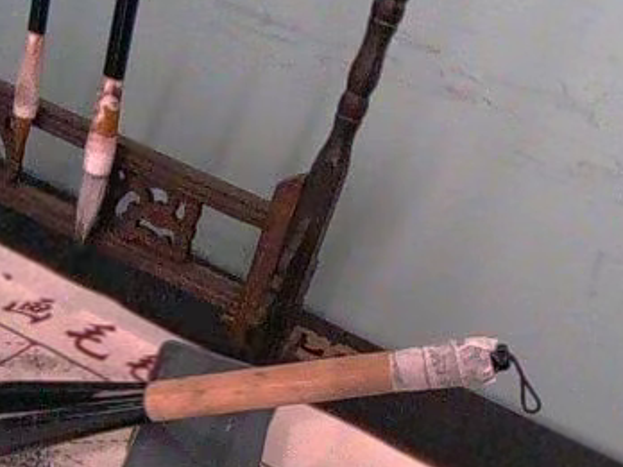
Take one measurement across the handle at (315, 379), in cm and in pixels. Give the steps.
True size ≈ 11.1 cm
Edge pixels: (146, 399), (491, 359)
Apparent size = √((491 − 146)² + (399 − 359)²) = 347 px
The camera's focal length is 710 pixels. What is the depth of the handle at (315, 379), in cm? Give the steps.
Distance from the camera = focal length × true size / apparent size = 710 × 11.1 / 347 = 22.7 cm
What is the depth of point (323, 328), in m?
0.447
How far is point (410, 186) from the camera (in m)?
0.419
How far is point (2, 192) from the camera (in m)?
0.342
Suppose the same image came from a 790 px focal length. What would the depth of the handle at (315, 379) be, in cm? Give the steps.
Distance from the camera = focal length × true size / apparent size = 790 × 11.1 / 347 = 25.3 cm
